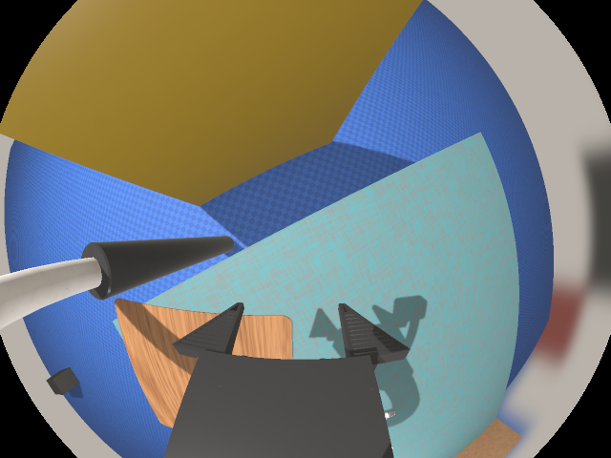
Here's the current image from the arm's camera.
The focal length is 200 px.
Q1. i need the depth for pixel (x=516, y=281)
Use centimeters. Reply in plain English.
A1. The z-distance from the camera to pixel (x=516, y=281) is 31.1 centimetres.

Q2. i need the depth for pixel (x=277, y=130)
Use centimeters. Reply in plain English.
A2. The z-distance from the camera to pixel (x=277, y=130) is 66.6 centimetres.

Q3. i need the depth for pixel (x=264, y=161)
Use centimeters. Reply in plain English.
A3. The z-distance from the camera to pixel (x=264, y=161) is 91.6 centimetres.

